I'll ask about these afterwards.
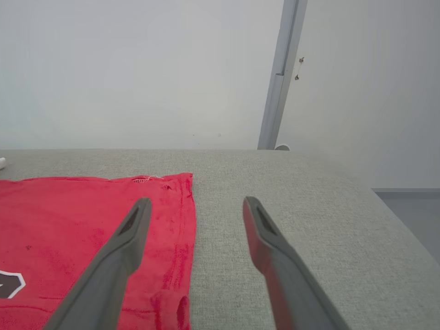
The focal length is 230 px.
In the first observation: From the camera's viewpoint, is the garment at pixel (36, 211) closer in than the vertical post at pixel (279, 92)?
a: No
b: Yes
b
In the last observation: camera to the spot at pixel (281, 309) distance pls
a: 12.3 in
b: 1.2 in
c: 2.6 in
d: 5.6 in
c
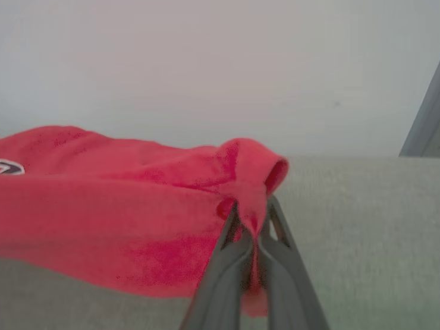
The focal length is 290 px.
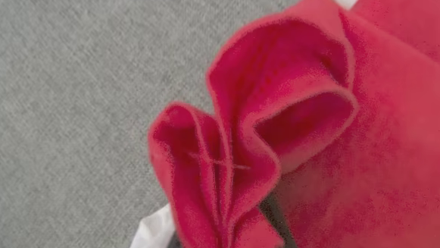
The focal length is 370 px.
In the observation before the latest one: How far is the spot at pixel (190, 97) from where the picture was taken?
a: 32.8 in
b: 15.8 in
b
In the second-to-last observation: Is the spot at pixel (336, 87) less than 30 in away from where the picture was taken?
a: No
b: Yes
b
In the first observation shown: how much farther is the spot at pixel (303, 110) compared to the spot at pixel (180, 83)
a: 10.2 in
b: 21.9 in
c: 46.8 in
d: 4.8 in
d
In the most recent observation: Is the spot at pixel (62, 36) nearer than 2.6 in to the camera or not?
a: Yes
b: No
b
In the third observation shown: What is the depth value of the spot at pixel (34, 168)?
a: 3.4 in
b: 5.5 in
b
